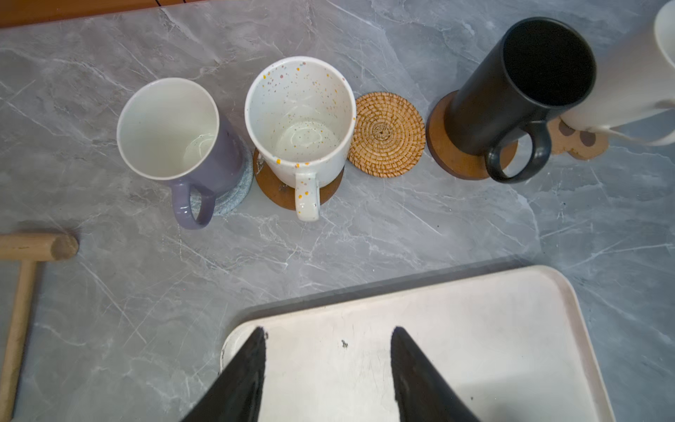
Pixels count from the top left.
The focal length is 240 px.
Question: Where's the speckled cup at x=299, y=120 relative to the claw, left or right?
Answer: From what I can see, left.

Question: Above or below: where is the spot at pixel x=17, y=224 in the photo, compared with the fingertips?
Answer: The spot at pixel x=17, y=224 appears above the fingertips in the photo.

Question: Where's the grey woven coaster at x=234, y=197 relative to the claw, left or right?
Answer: From what I can see, left.

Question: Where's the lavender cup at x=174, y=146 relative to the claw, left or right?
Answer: From what I can see, left.

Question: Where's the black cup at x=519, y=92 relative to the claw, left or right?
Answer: From what I can see, right.

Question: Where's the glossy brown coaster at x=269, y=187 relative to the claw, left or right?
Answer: From what I can see, left.

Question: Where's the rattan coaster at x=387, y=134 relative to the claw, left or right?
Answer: From what I can see, right.

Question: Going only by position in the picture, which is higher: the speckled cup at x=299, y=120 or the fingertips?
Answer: In the picture, the speckled cup at x=299, y=120 appears higher than the fingertips.

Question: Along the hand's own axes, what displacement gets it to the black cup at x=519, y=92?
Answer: The TCP reaches the black cup at x=519, y=92 after a tool-frame translation of 15.3 cm right, 7.9 cm up and 14.8 cm forward.

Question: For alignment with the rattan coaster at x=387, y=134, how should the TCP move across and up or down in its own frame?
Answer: Aligning the claw with the rattan coaster at x=387, y=134 in the gripper's own frame takes 7.1 cm right and 3.0 cm up.

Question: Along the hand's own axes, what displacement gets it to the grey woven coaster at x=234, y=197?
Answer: It's 11.3 cm left, 2.9 cm down and 19.1 cm forward.

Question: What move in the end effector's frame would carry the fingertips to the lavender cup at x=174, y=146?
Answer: In the end effector's own frame, reaching the lavender cup at x=174, y=146 takes a move of 17.4 cm left, 2.5 cm up and 20.3 cm forward.

